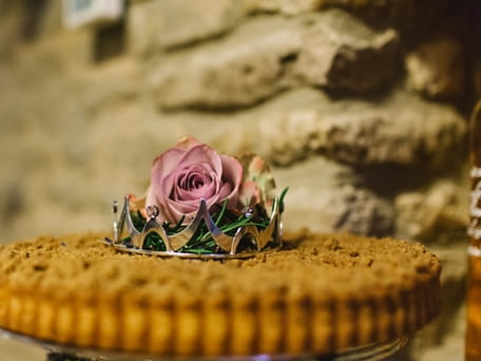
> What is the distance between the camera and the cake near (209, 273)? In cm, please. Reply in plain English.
The range from the camera to the cake near (209, 273) is 43.5 cm.
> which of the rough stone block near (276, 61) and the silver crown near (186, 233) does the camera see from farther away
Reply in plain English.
Of the rough stone block near (276, 61) and the silver crown near (186, 233), the one sitting further away is the rough stone block.
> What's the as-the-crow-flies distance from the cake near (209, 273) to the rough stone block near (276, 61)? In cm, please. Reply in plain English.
A straight line from the cake near (209, 273) to the rough stone block near (276, 61) would be 30.7 cm long.
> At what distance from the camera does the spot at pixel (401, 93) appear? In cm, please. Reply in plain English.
From the viewpoint of this photo, the spot at pixel (401, 93) is 68.0 cm away.
